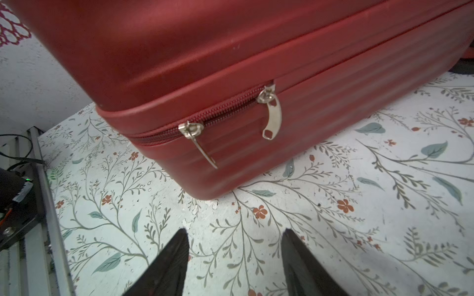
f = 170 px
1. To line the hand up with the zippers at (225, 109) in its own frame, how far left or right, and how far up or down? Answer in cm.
Shift 0.7 cm to the left and 6.0 cm up.
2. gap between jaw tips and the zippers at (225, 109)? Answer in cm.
Looks like 7.4 cm.
